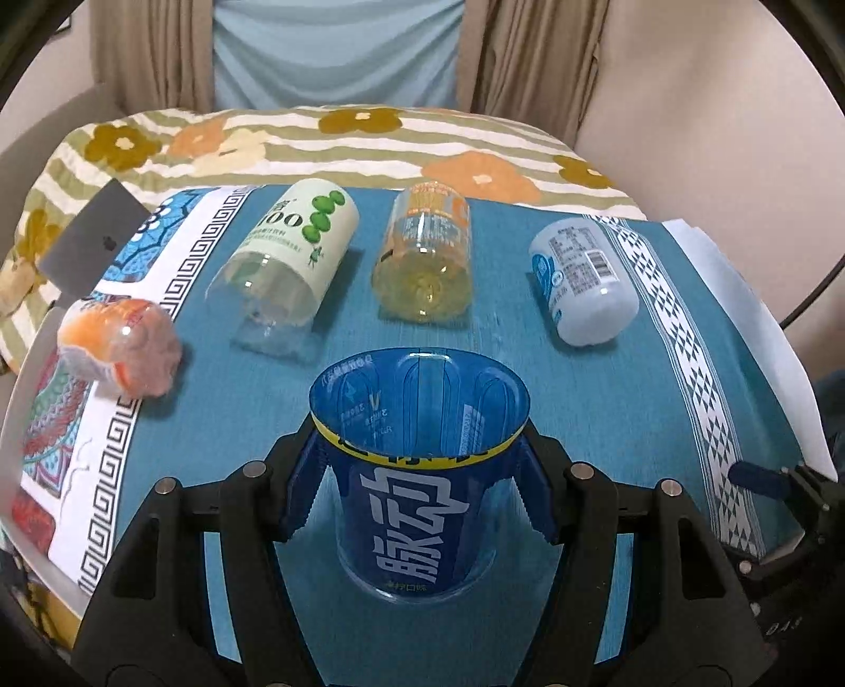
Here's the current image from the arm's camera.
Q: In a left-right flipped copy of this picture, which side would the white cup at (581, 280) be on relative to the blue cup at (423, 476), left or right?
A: left
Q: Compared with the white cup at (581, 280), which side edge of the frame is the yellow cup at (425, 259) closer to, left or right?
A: left
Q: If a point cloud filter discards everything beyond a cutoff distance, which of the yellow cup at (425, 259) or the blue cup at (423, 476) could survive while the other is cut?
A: the blue cup
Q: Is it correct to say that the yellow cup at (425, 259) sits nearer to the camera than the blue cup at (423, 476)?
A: no
